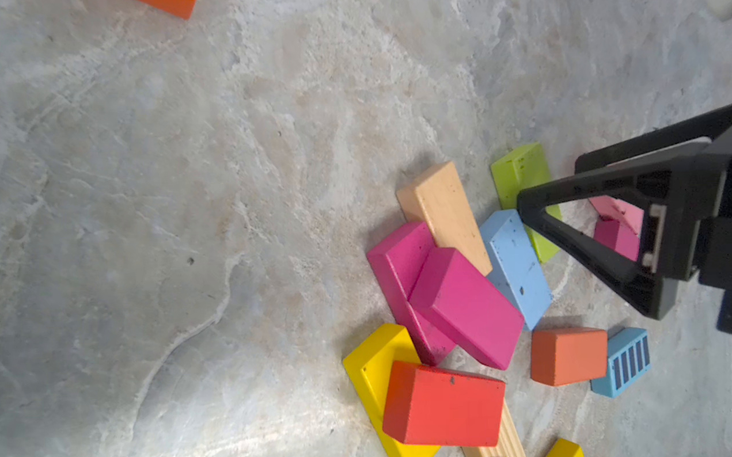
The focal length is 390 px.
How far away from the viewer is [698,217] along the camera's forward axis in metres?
0.166

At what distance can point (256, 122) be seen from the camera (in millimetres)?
156

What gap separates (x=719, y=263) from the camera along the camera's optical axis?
0.543ft

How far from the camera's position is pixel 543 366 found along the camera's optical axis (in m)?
0.251

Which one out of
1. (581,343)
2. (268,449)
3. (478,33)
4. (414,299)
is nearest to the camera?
(268,449)

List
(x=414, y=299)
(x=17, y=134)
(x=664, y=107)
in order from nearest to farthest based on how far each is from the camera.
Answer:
(x=17, y=134)
(x=414, y=299)
(x=664, y=107)

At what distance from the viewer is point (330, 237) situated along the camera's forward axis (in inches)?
6.85

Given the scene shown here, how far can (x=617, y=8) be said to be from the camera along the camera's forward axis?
1.096ft

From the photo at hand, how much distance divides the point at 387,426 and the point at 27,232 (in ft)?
0.495

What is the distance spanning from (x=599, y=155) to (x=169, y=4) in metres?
0.241

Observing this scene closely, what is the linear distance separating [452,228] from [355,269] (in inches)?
2.09

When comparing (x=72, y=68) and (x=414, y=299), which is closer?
(x=72, y=68)

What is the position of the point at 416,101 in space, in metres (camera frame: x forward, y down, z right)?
(0.208, -0.060, 0.024)

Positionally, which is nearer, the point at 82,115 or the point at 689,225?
the point at 82,115

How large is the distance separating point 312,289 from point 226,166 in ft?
0.200

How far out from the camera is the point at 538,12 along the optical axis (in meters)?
0.274

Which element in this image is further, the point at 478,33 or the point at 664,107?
the point at 664,107

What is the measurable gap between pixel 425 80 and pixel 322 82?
63mm

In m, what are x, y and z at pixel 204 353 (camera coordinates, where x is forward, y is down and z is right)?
(0.138, 0.045, -0.062)

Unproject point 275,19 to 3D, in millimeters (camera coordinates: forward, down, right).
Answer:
(163, -81, -39)

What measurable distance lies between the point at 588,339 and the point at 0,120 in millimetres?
315

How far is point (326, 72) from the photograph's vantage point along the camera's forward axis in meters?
0.176

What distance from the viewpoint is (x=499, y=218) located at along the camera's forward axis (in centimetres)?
22.9
